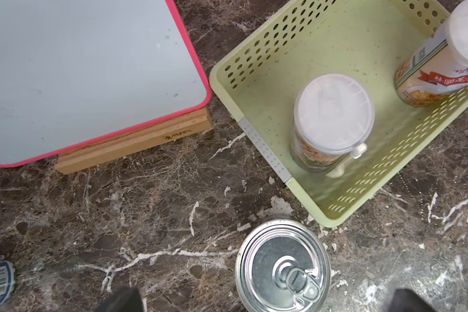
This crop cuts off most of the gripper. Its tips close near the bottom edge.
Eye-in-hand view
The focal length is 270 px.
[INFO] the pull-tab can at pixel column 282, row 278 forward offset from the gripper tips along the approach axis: 10.2 cm
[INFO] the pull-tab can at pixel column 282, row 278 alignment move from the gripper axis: right 1.6 cm, down 11.5 cm
